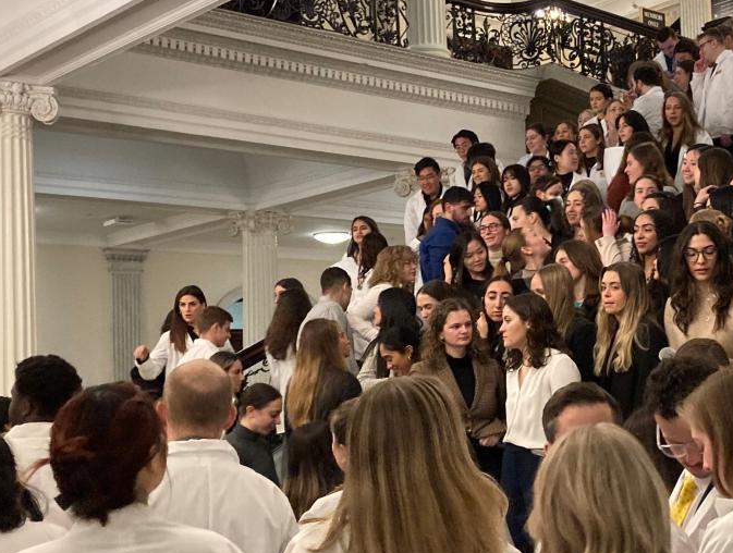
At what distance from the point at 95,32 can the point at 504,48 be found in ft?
22.5

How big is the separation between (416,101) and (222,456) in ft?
36.2

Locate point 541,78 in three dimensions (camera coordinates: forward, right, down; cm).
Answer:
(1526, 214, -240)

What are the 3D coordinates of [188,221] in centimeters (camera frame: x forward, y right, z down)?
(1901, -264, -81)

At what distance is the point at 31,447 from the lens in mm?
3762

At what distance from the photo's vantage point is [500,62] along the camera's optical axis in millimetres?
15293

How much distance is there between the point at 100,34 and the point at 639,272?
18.5 ft

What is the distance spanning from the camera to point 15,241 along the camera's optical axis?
10.8 metres

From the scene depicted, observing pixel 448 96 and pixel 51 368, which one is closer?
pixel 51 368

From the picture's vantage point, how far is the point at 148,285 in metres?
21.4

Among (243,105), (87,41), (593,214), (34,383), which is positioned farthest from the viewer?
(243,105)

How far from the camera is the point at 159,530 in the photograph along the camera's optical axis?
7.76ft

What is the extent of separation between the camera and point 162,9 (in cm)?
924

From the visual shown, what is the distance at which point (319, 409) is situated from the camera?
5883mm

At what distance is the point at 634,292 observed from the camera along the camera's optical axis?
18.2ft

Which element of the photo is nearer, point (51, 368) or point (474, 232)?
point (51, 368)

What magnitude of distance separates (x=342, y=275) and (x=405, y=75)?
616cm

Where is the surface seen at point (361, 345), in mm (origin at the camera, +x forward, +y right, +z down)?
(8609, -36, 477)

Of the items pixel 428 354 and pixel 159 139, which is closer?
pixel 428 354

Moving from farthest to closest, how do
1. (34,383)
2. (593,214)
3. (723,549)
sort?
(593,214), (34,383), (723,549)

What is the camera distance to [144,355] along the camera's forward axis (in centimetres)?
984

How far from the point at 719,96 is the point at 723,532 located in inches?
272

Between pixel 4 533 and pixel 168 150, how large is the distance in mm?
13902
